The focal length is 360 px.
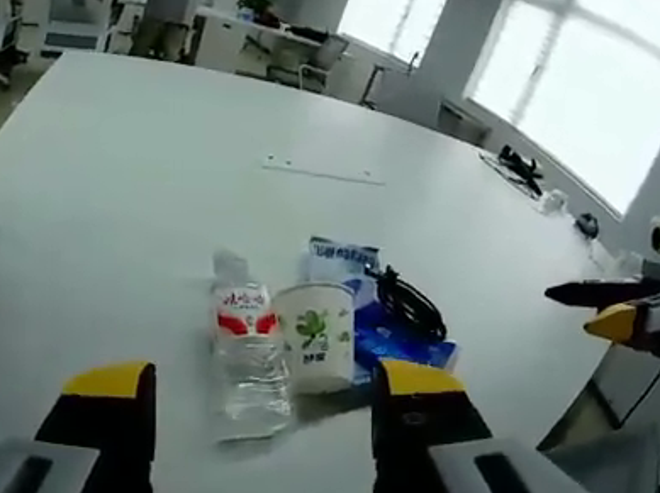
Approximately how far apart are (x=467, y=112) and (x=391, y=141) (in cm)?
212.8

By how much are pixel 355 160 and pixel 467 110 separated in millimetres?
2555

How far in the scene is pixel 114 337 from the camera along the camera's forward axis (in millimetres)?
256

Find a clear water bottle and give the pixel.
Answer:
(246, 348)

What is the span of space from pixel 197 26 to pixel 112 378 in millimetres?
3382

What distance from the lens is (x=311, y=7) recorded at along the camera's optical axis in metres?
4.75

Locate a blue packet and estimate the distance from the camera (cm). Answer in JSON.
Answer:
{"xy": [389, 344], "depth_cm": 36.2}

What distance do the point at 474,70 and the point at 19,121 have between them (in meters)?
3.26

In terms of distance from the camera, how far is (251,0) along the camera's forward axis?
3.09 meters

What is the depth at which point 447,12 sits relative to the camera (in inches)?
114.06

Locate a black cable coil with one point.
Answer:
[402, 302]

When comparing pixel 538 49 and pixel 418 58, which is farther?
pixel 418 58

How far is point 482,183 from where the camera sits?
1.18m

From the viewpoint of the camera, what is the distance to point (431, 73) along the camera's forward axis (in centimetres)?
315.0

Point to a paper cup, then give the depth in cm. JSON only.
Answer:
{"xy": [316, 334], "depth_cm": 27.9}

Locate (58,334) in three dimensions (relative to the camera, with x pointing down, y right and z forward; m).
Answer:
(0.080, -0.217, 0.229)

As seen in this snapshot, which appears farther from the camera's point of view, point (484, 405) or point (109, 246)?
point (484, 405)

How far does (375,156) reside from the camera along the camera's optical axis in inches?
34.85

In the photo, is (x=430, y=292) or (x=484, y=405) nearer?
(x=484, y=405)

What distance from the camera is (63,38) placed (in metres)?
1.66

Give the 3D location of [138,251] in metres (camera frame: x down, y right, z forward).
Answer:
(0.009, -0.198, 0.338)
